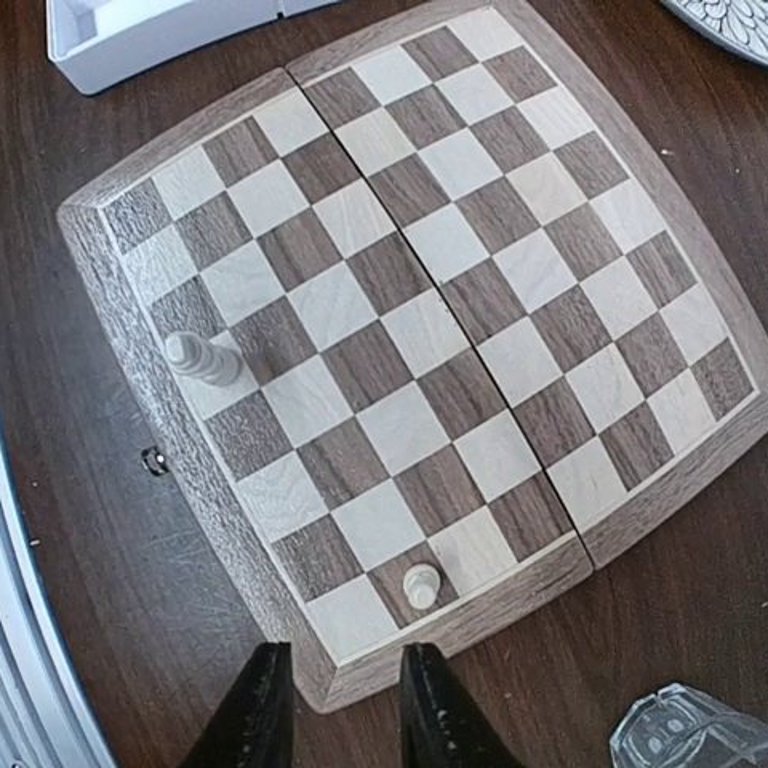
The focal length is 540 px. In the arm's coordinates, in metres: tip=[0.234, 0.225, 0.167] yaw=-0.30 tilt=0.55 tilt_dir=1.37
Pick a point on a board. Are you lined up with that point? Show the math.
Board: at (498, 336)
Spot straight below the gripper: (364, 551)
Gap right in the picture: about 0.060 m
Gap up in the picture: about 0.090 m
Picture right, in the arm's axes = (cos(yaw), sin(yaw)) = (cos(-0.30), sin(-0.30)) = (0.955, -0.296)
Picture up, in the arm's axes = (-sin(yaw), cos(yaw)) = (0.296, 0.955)
Move = gap right * picture right + gap up * picture up = 0.060 * (0.955, -0.296) + 0.090 * (0.296, 0.955) = (0.084, 0.068) m
Target = tip + move = (0.234, 0.225) + (0.084, 0.068) = (0.318, 0.293) m
Distance to move = sqrt(0.084^2 + 0.068^2) = 0.108 m
Lined up (within 0.02 m)? 0.108 >= 0.02, so no
